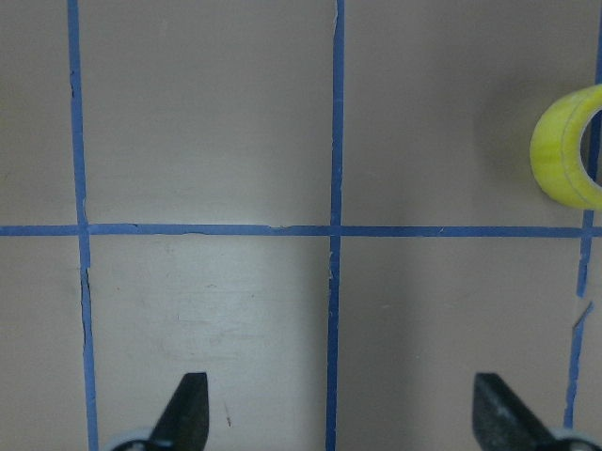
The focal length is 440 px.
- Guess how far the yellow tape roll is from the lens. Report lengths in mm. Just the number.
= 372
